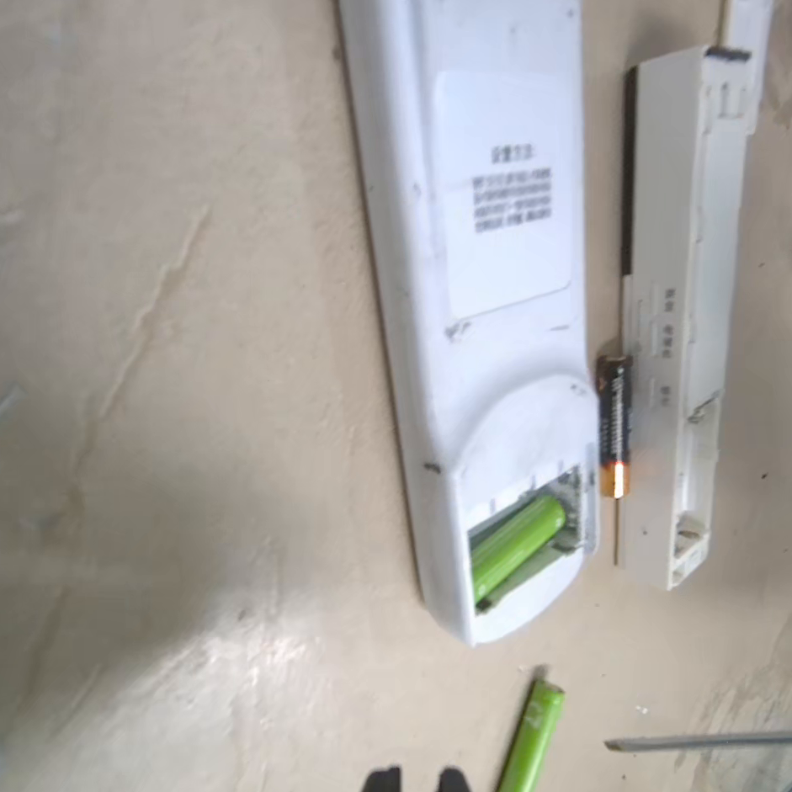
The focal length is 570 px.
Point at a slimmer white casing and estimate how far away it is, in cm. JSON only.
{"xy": [689, 252], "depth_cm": 15.8}
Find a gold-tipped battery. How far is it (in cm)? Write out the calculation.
Pixel: (613, 429)
Opposite edges: (613, 356), (613, 499)
Size in the image = 499 - 356 = 143 px
Actual size ≈ 4.4 cm
Depth = focal length * actual size / size in the image = 570 * 4.4 / 143 = 17.5 cm
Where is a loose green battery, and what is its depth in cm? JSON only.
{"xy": [531, 749], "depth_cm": 19.0}
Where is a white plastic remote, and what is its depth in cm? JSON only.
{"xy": [472, 252], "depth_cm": 11.3}
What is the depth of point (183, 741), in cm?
11.2
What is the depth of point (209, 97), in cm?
9.1
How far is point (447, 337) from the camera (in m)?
0.113
